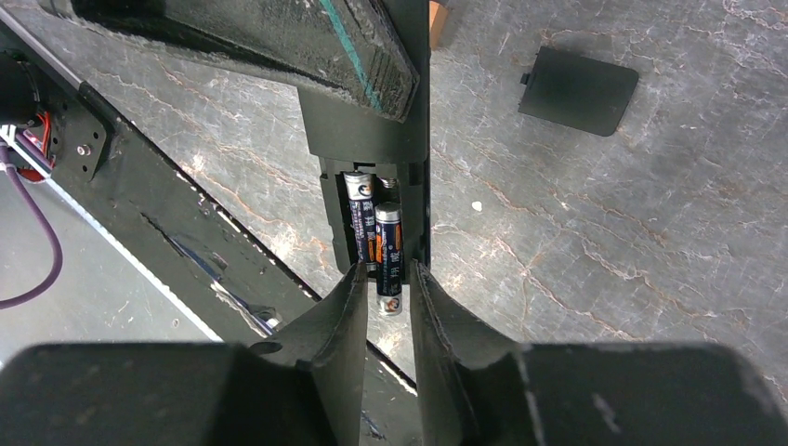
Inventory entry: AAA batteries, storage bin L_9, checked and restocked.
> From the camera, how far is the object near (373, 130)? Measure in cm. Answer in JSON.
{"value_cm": 11.6}
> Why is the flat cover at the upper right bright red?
It isn't red; the flat cover at the upper right is black.
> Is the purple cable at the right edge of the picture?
No, the purple cable is at the left edge.
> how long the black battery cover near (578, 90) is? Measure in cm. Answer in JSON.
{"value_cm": 6.1}
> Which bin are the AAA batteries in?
The AAA batteries are in bin L_9.
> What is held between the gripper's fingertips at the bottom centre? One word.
Battery
